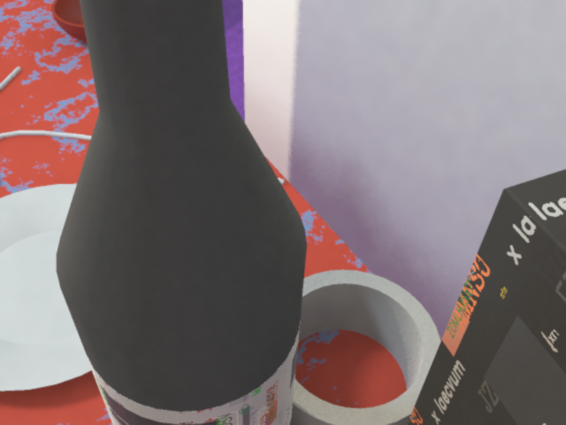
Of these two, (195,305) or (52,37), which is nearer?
(195,305)

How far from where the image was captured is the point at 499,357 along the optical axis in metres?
0.21

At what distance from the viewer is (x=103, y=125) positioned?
0.14 meters

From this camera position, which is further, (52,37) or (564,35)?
(52,37)

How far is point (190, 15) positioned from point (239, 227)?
0.06 meters

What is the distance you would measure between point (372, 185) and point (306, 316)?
1.860 ft

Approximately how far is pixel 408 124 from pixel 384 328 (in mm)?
463

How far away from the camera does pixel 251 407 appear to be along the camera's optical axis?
0.20 metres

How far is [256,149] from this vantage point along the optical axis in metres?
0.16

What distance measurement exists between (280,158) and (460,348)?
92.6 cm

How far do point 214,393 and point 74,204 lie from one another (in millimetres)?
69

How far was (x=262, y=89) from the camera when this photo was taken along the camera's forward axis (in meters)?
1.10

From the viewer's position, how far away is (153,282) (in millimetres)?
154

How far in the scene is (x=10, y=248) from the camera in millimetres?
417

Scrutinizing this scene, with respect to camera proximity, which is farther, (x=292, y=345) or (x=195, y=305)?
(x=292, y=345)

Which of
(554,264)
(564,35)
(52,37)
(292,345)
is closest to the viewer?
(554,264)

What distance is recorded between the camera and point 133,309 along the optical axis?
15.8 centimetres

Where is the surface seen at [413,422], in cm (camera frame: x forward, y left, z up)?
(29.5, -6.3, -10.2)

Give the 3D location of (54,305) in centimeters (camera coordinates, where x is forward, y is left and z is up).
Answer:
(38.6, 14.5, -5.9)

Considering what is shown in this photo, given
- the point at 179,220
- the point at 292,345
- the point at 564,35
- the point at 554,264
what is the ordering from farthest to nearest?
the point at 564,35 → the point at 292,345 → the point at 554,264 → the point at 179,220

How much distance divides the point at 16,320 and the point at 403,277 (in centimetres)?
65.5

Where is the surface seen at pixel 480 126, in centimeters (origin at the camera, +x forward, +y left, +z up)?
(67.3, -21.8, 9.5)

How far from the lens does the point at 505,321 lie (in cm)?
20.2
